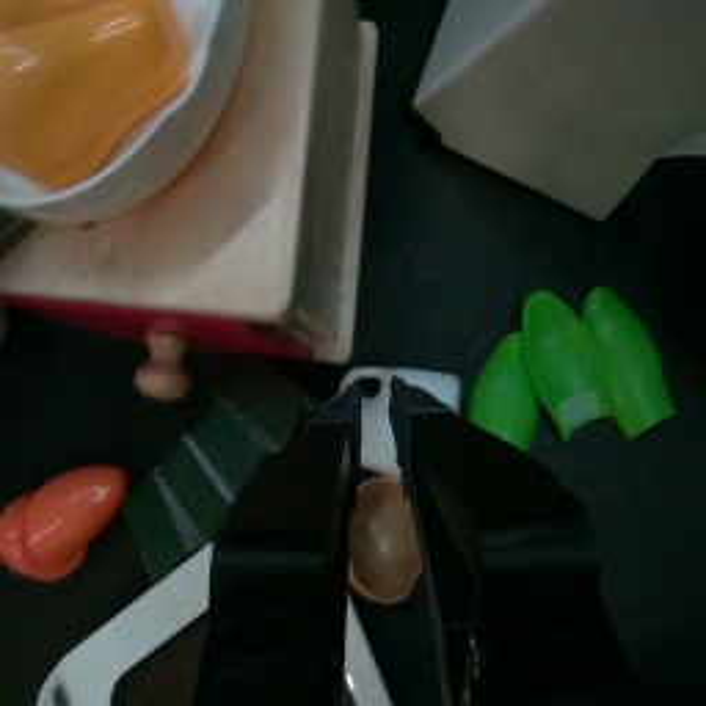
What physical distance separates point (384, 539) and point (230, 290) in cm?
11.2

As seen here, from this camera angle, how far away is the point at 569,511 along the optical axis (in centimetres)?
7.3

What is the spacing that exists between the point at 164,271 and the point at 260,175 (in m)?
0.037

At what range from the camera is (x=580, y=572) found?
2.78 inches

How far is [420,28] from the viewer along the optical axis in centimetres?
23.3

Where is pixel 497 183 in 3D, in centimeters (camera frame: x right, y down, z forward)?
(7.2, -6.4, 21.5)

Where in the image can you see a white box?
(566, 97)

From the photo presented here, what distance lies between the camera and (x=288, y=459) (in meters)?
0.096

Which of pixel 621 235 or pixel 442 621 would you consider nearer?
pixel 442 621

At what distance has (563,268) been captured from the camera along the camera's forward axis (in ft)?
0.671

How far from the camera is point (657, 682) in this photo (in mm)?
178

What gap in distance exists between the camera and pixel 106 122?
117mm

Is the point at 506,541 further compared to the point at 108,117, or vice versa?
the point at 108,117

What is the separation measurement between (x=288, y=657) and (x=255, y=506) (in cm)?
2.1

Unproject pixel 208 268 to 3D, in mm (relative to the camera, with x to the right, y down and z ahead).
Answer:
(-43, -19, 128)

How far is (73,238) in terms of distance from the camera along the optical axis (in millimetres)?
139

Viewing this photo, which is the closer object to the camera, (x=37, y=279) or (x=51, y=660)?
(x=37, y=279)

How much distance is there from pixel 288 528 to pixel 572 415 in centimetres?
15.5
